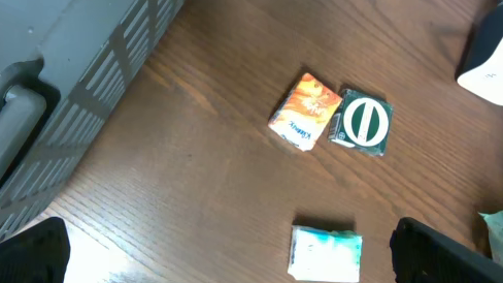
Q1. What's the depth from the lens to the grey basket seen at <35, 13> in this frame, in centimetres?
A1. 36.3 centimetres.

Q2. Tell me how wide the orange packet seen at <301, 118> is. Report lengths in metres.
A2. 0.051 metres.

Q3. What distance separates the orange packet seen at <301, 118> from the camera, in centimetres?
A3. 36.9 centimetres.

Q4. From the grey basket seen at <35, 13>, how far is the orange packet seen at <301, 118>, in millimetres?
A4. 313 millimetres.

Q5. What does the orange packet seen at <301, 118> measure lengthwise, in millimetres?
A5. 74 millimetres.

